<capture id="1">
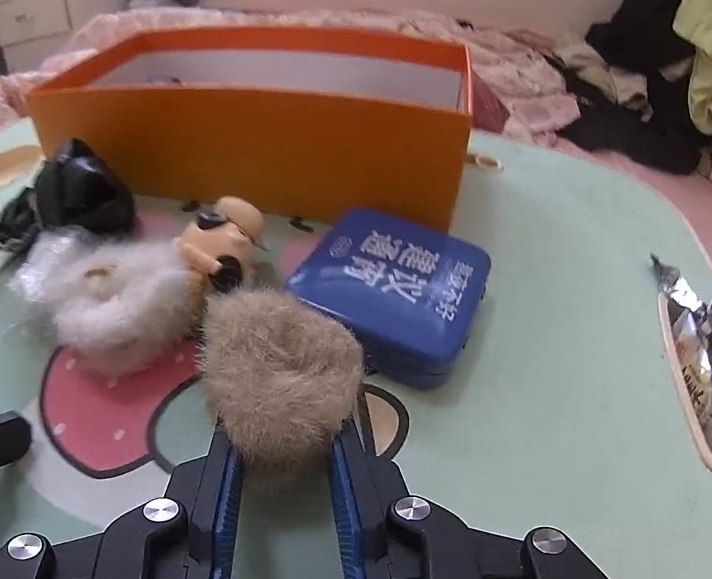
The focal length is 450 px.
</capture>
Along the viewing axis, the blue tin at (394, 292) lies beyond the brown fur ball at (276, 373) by 4.3 cm.
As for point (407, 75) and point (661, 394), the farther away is point (407, 75).
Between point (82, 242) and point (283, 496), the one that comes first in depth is point (283, 496).
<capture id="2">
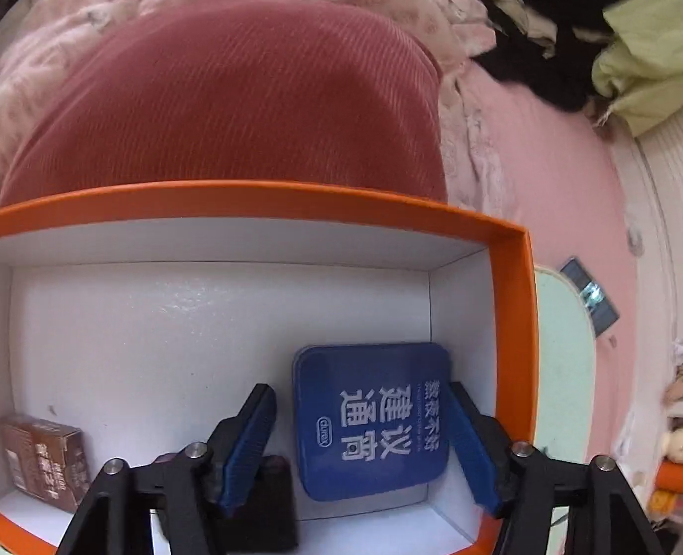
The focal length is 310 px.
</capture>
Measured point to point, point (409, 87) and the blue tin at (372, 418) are 17.4 cm apart.
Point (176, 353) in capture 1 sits 15.4 cm from the camera.
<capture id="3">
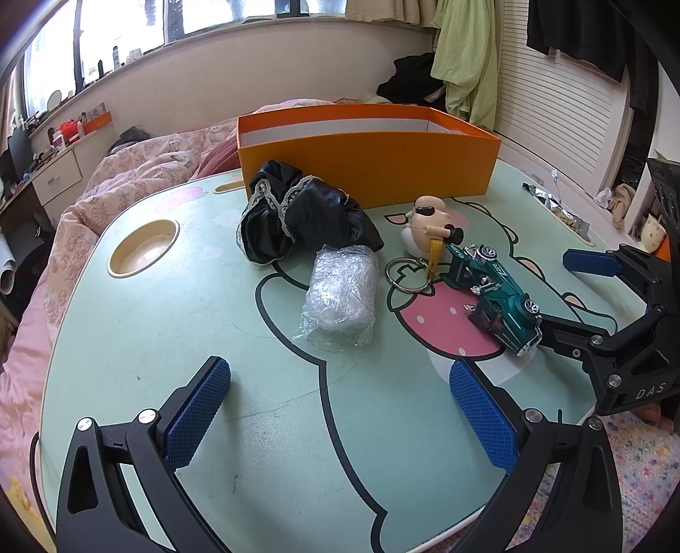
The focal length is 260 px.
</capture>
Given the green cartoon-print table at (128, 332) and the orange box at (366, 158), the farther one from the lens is the orange box.
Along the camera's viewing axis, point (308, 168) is 16.1 cm out.
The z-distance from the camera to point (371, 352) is 12.1 cm.
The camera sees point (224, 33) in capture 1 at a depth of 27.0 cm.
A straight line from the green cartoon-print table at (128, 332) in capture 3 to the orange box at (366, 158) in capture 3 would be 19.7 cm long.
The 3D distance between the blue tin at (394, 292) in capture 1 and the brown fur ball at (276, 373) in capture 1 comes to 5.8 cm.
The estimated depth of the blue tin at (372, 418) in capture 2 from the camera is 10.7 cm.
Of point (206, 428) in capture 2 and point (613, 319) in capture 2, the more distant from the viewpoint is point (613, 319) in capture 2.
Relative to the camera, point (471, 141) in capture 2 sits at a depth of 40.0 cm.
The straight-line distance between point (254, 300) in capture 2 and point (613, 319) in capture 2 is 53.1 cm.
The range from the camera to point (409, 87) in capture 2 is 15.2 cm.
